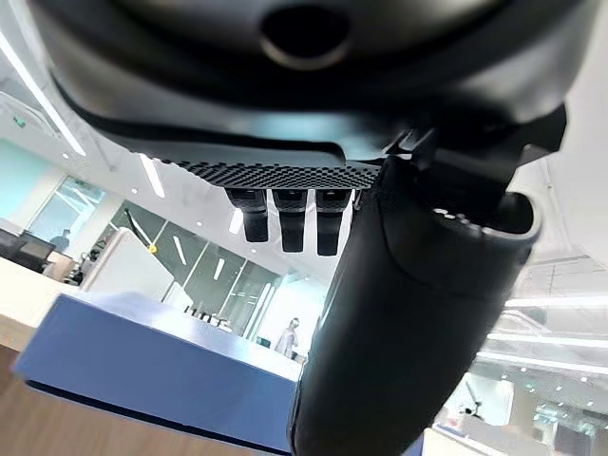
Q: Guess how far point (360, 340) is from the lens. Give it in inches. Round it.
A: 3 in
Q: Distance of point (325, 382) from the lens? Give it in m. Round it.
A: 0.08 m
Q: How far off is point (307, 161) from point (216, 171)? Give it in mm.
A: 31 mm
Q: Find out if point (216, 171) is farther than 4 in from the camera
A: No
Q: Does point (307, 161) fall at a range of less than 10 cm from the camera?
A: Yes
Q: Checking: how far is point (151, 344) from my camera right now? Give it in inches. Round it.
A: 5 in
